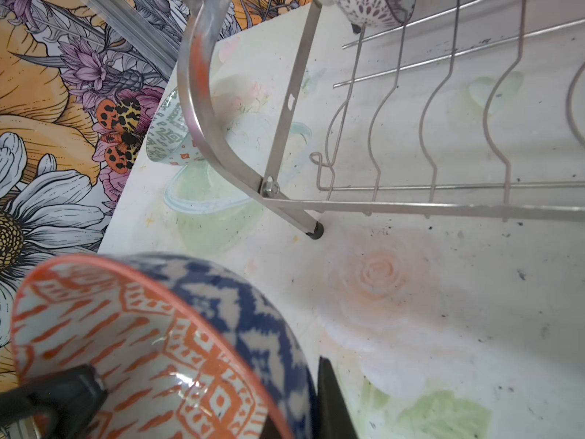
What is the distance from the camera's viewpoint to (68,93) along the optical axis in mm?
495

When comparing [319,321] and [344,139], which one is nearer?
[319,321]

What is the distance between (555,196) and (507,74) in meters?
0.10

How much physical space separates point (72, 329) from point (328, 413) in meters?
0.10

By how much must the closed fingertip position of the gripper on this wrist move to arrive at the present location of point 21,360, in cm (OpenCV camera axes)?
(-10.2, -0.8, 0.0)

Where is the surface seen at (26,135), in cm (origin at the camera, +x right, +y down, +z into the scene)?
(-45.4, -13.4, 45.9)

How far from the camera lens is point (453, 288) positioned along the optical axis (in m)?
0.16

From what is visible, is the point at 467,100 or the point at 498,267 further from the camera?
the point at 467,100

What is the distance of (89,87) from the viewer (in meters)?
0.52

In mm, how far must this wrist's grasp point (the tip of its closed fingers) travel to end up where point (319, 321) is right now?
116

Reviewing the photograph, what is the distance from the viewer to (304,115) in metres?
0.29

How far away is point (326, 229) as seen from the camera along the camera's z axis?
0.23m

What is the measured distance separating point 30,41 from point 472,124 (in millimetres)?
667

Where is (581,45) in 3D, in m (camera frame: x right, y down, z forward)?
(0.196, -0.111, 0.161)

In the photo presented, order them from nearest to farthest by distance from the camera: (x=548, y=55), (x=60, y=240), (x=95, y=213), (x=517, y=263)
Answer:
(x=517, y=263) < (x=548, y=55) < (x=60, y=240) < (x=95, y=213)

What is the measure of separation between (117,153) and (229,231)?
0.42m

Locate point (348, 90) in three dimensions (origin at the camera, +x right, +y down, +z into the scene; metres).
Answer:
(0.060, -0.125, 0.261)

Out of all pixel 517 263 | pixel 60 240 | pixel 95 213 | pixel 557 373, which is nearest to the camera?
pixel 557 373

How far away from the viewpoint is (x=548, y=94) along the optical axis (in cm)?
16.2

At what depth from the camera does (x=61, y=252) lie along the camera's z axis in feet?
1.67

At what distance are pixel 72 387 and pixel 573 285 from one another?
0.24 meters

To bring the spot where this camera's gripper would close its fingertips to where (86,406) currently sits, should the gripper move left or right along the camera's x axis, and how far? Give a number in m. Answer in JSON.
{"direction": "left", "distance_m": 0.076}

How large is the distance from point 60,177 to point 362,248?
584 mm

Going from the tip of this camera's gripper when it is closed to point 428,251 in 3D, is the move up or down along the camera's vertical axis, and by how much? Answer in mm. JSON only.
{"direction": "up", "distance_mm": 33}

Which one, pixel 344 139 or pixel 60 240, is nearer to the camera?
pixel 344 139

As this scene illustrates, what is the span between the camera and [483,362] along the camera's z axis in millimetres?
137

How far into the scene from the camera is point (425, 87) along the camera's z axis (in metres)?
0.22
